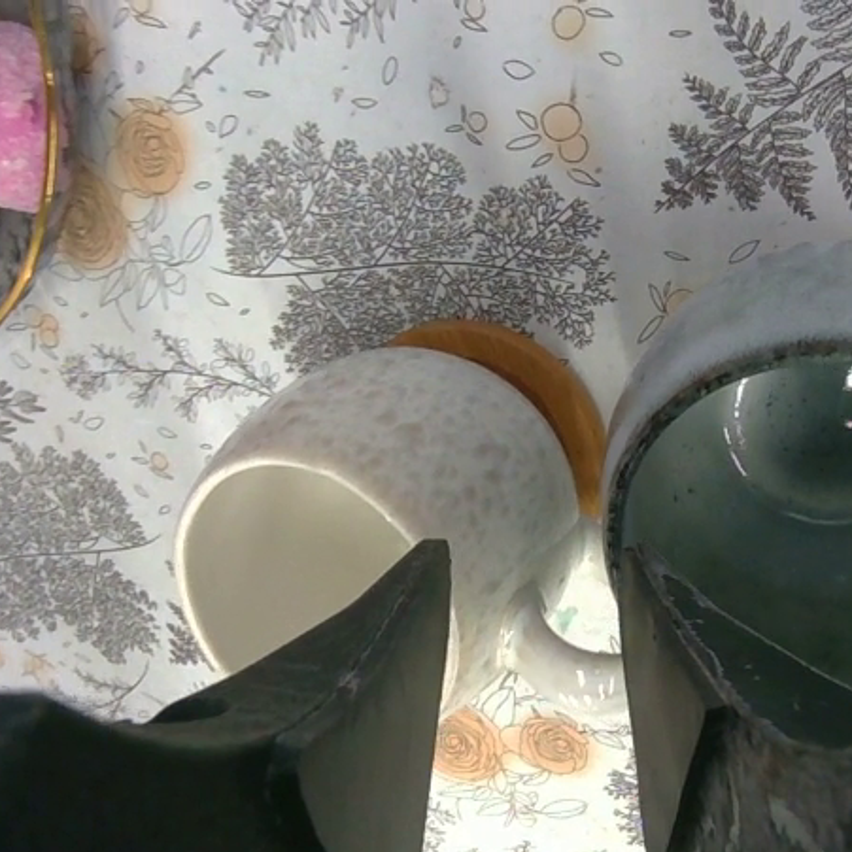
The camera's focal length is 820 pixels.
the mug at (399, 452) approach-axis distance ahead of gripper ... 3.4 cm.
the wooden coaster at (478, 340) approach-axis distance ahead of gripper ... 10.2 cm.
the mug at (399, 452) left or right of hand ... Left.
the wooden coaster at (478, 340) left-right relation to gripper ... Left.
